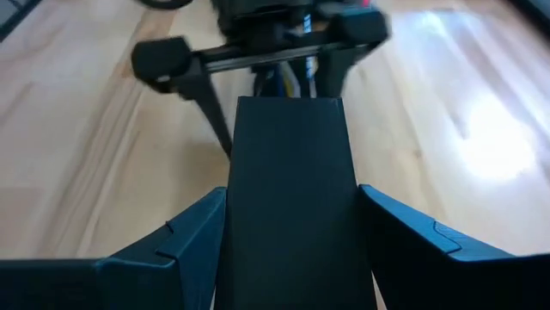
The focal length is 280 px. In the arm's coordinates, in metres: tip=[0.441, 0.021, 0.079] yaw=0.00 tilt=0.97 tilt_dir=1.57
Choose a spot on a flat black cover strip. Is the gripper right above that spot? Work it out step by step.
Flat black cover strip: pixel (291, 198)
Going straight down, the gripper lands at: (301, 203)
Offset right in the image ≈ -0.005 m
Offset up in the image ≈ -0.004 m
Image right, in the arm's axes = (cos(yaw), sin(yaw)) = (cos(0.00), sin(0.00)) = (1.000, 0.000)
Image up, in the arm's axes = (-sin(yaw), cos(yaw)) = (0.000, 1.000)
Move = offset right × image right + offset up × image up = -0.005 × (1.000, 0.000) + (-0.004) × (0.000, 1.000) = (-0.005, -0.004) m
New position = tip + move = (0.441, 0.021) + (-0.005, -0.004) = (0.436, 0.017) m
Distance to move = √((-0.005)² + (-0.004)²) = 0.006 m
Lined up (within 0.02 m)? 0.006 < 0.02, so yes
